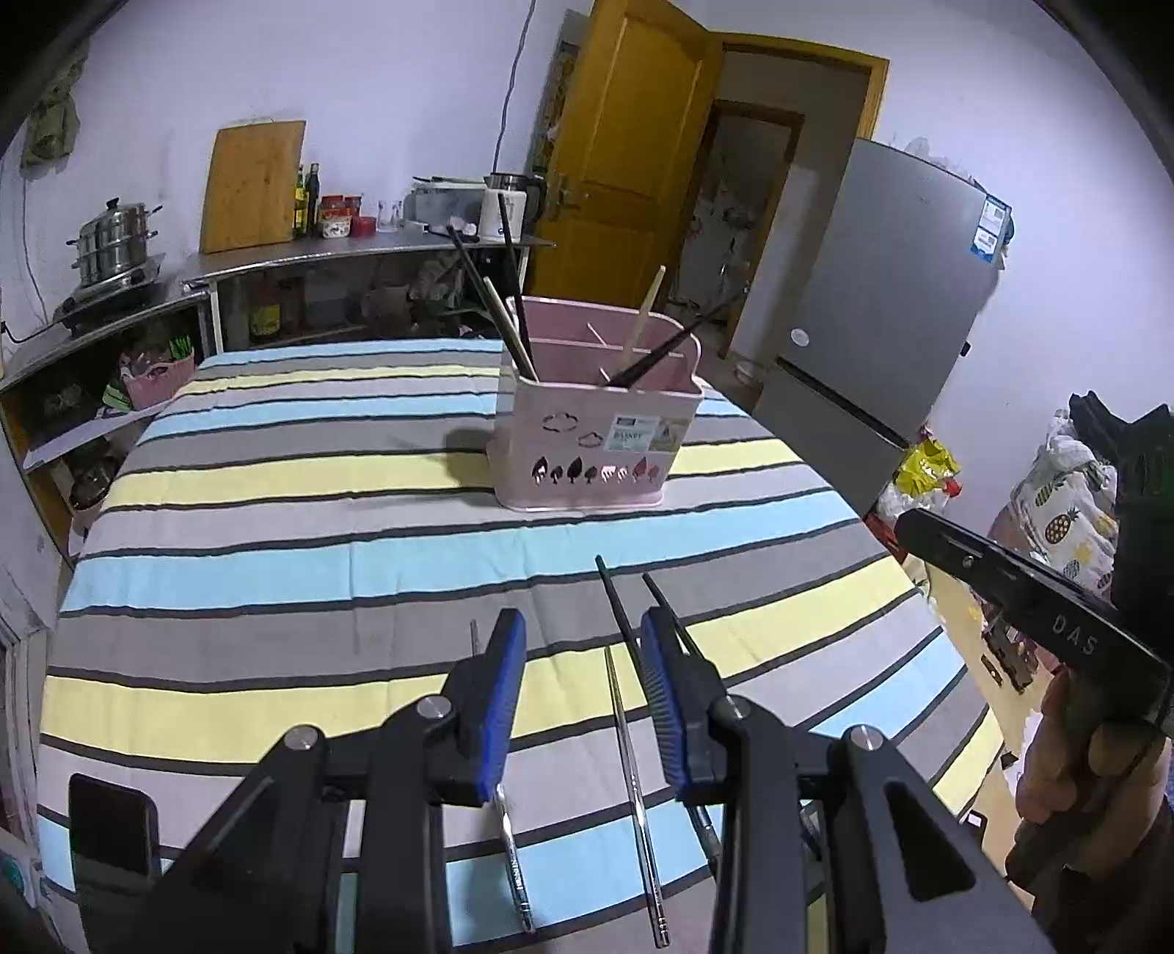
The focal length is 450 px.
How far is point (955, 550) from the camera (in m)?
0.135
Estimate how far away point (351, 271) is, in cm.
127.7
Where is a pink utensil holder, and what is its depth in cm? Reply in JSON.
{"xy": [577, 442], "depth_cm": 32.4}
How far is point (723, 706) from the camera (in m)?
0.077
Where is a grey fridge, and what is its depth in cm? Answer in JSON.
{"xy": [902, 273], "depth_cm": 84.0}
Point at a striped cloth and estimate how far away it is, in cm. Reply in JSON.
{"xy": [295, 551], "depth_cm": 26.1}
